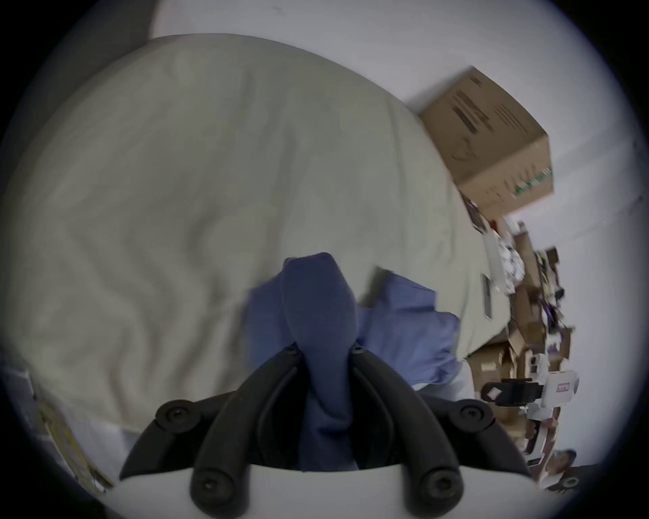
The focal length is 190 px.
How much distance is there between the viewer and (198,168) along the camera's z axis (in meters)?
0.190

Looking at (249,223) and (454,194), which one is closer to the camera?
(249,223)

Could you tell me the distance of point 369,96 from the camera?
0.551 metres

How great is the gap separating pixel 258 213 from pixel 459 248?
514 millimetres

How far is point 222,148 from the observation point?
0.212 meters

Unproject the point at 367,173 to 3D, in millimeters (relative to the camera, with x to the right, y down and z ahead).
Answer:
(81, -165, 336)

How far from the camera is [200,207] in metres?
0.180

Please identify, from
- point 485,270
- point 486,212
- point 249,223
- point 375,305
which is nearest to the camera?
point 249,223

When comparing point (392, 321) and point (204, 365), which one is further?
point (392, 321)

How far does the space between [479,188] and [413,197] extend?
0.526 meters

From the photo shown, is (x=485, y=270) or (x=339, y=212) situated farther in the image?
(x=485, y=270)

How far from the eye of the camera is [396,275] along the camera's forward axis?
0.266 metres

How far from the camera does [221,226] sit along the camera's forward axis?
18.7 cm

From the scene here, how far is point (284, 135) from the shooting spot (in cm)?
26.9

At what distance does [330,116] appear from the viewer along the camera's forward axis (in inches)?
13.92

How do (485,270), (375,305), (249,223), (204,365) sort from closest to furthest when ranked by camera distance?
(204,365) → (249,223) → (375,305) → (485,270)

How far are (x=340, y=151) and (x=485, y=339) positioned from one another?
26.36 inches

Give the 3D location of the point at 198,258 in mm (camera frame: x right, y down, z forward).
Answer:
(-126, -2, 167)

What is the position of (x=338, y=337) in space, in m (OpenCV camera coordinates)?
(0.007, 0.038, 0.091)

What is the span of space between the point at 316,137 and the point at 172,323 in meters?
0.354

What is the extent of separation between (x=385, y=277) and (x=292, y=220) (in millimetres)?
154

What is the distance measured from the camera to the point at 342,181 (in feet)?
0.965

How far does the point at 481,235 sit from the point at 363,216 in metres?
0.704
